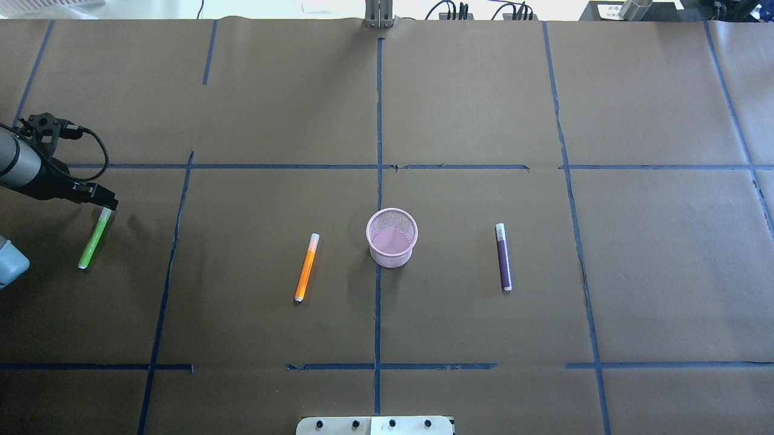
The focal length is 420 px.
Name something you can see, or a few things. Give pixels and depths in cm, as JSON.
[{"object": "white plastic basket", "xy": [24, 5], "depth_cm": 112.9}, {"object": "aluminium frame post", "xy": [379, 13], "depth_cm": 98.8}]
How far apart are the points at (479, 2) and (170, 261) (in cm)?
104.7
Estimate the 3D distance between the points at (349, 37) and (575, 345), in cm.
83.9
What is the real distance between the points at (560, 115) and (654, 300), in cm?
42.8
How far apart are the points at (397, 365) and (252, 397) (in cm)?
25.9
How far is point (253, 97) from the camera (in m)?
0.958
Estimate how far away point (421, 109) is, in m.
0.948
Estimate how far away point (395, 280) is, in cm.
81.7
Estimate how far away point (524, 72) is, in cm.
98.9
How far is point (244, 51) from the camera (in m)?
1.005
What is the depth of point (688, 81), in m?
0.981
